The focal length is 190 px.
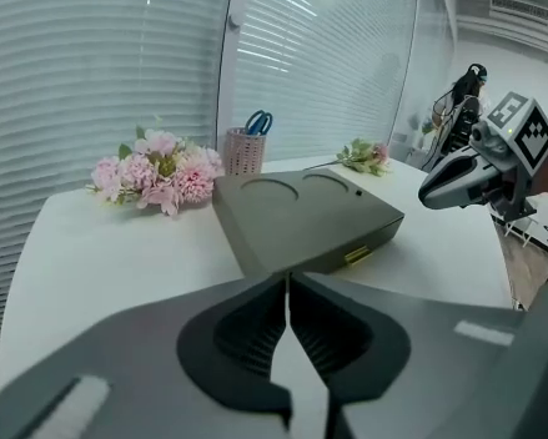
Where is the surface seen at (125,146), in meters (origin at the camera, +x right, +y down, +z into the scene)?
(-0.192, -0.084, 0.195)

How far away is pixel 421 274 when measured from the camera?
0.215 m

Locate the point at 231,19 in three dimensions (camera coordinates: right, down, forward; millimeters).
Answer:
(-98, -396, 244)

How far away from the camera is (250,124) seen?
1.270 feet

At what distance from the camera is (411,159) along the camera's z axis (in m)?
1.497

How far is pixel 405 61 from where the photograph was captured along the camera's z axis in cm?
66.8

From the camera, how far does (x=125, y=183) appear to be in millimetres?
177

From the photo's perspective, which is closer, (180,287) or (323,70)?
(180,287)

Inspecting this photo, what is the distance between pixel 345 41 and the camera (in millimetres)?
422

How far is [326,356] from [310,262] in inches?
3.57

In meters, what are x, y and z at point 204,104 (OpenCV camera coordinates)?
(-0.155, -0.240, 0.340)

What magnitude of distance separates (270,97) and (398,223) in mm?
417

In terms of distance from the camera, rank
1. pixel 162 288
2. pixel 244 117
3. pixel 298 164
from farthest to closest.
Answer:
1. pixel 298 164
2. pixel 244 117
3. pixel 162 288

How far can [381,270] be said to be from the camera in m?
0.221

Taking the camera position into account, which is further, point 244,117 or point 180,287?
point 244,117

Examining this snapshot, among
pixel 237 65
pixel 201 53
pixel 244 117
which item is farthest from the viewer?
pixel 244 117

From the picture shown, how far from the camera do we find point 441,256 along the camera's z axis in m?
0.245

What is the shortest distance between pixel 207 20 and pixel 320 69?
0.357 meters

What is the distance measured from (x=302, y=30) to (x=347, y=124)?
0.411 meters

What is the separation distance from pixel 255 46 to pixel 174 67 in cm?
19.1

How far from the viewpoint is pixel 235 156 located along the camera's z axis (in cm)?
36.3

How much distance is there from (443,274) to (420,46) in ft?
4.910

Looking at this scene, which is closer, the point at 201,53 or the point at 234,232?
the point at 234,232
